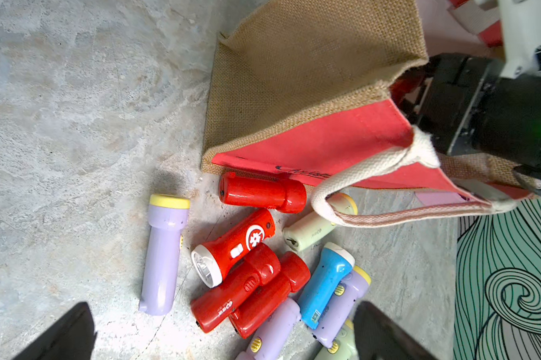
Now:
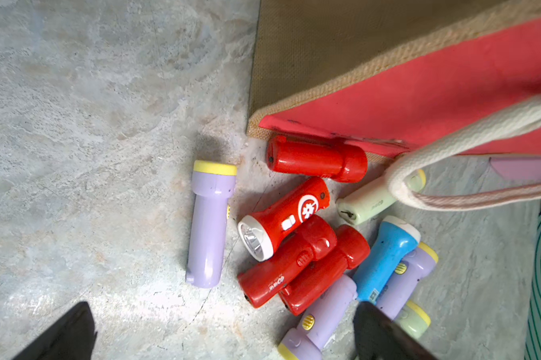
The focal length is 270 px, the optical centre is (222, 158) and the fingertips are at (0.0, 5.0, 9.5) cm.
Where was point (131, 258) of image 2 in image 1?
[86, 289]
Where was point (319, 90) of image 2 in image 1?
[253, 137]
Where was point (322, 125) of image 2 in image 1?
[267, 161]
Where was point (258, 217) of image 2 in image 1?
[210, 246]
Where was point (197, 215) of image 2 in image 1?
[151, 245]
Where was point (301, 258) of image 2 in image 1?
[249, 283]
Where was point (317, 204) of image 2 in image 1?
[263, 233]
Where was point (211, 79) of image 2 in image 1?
[168, 120]
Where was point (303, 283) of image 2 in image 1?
[250, 308]
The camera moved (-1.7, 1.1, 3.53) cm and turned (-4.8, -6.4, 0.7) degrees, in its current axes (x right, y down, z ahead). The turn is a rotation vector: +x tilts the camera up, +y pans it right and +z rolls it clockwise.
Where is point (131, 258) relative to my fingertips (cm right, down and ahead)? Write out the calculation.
In image 1: (86, 289)
Lens distortion: small
With the camera's turn undone = (86, 289) rotated by (4.8, 6.4, -0.7) degrees = (127, 258)
Disparity in x = 127 - 131 = -4 px, too small to triangulate
Depth by eye ≈ 27.6 cm
Right of the camera ≈ -9.3 cm
Down from the camera ≈ 9.6 cm
From the fingertips = (right, down, depth) - fingertips = (-9.3, 9.6, 27.6) - (0.0, 5.0, 9.5) = (-9.3, 4.6, 18.1) cm
Would the fingertips close on that exact spot? no
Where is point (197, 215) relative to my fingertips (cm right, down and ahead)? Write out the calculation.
In image 1: (151, 245)
Lens distortion: small
With the camera's turn undone = (151, 245) rotated by (4.8, 6.4, -0.7) degrees = (185, 220)
Disparity in x = 185 - 197 = -12 px
Pixels from centre = 185 - 222 = -37 px
Depth = (focal length × move right - pixels from centre × move ahead) / disparity = (270 × (-1.7) - (-37) × 3.53) / (-12) = (-459 - (-130.61)) / (-12) = -328.39 / (-12) = 27.4 cm
Right of the camera ≈ -2.5 cm
Down from the camera ≈ 5.4 cm
From the fingertips = (right, down, depth) - fingertips = (-2.5, 5.4, 27.4) - (0.0, 5.0, 9.5) = (-2.5, 0.4, 17.9) cm
Would the fingertips close on that exact spot? no
